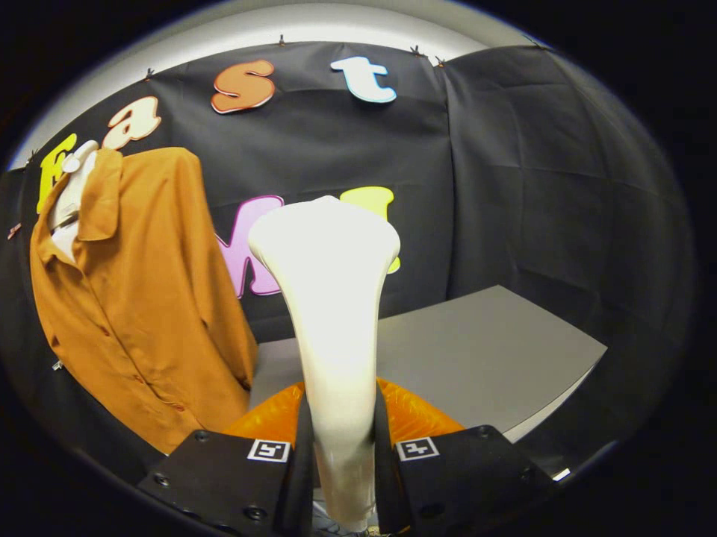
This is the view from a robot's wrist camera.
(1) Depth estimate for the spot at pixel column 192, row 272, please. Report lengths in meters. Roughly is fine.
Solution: 0.22m
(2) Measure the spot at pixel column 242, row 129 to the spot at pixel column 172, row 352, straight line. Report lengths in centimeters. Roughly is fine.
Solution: 66cm
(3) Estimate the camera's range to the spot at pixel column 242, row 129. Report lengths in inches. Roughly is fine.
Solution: 21in
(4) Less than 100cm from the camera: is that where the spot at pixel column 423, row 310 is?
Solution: Yes
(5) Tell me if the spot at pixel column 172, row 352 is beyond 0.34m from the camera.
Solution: No
